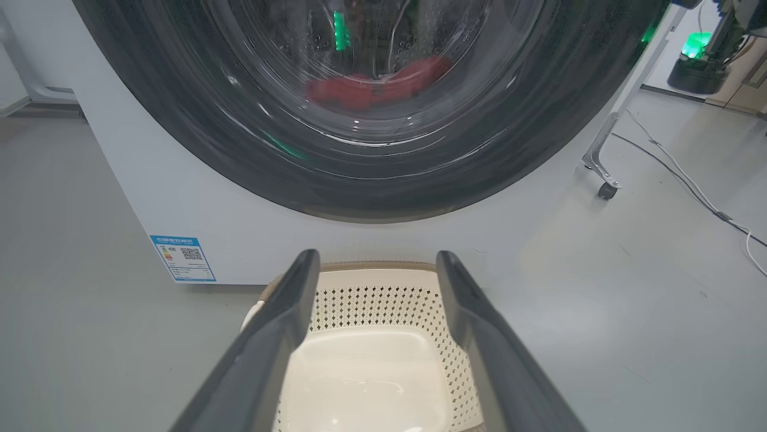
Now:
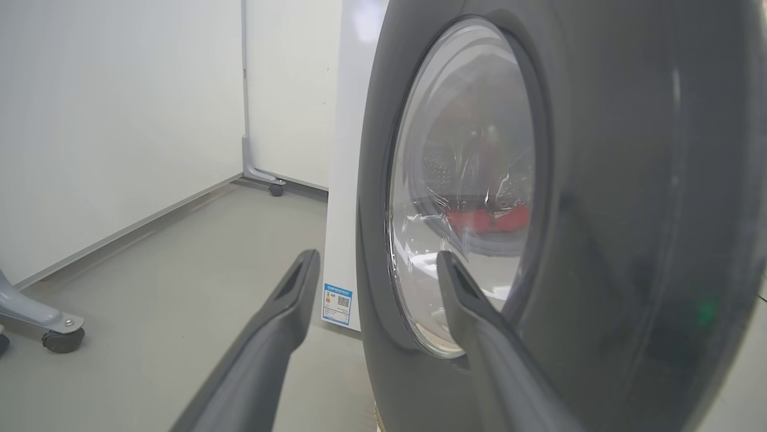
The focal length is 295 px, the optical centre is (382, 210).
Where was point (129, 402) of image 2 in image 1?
out of view
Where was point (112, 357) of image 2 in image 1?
out of view
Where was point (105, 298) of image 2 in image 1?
out of view
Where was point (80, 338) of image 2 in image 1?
out of view
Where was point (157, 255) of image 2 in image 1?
out of view
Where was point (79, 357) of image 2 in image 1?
out of view
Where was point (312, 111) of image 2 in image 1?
out of view
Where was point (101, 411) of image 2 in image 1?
out of view
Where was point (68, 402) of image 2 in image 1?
out of view
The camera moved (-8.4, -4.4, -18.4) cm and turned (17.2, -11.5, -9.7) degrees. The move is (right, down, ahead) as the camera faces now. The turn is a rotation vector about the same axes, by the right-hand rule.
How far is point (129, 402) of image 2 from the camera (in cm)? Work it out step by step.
In image 1: out of view, so can't triangulate
Depth: about 45.8 cm
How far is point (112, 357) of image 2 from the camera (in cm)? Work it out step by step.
In image 1: out of view, so can't triangulate
Depth: about 51.5 cm
